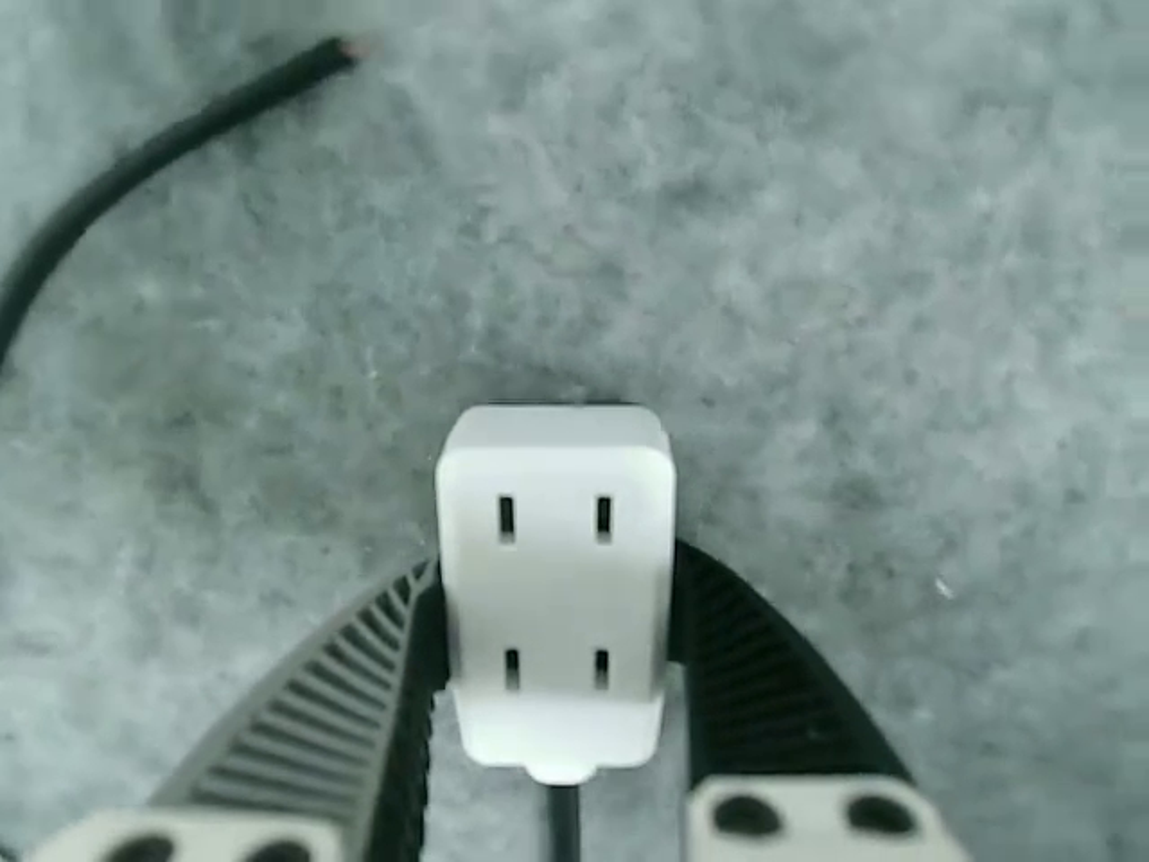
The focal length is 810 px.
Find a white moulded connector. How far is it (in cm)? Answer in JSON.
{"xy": [557, 494], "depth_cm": 10.1}
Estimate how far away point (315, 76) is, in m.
0.105
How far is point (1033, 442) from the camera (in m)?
0.112
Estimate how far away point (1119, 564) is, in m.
0.116
